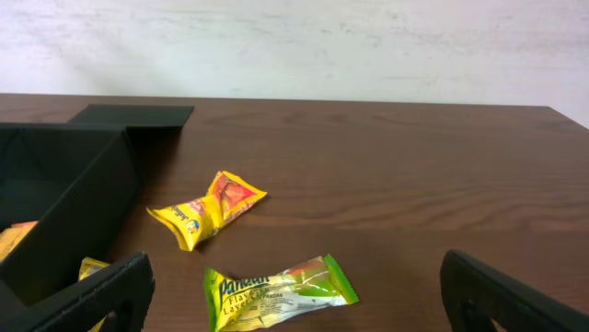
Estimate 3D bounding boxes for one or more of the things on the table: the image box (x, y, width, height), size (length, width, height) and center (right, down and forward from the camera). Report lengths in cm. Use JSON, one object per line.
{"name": "yellow snack packet", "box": [147, 171, 120, 80], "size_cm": [10.4, 5.7, 3.5], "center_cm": [-9.0, 4.5, 32.1]}

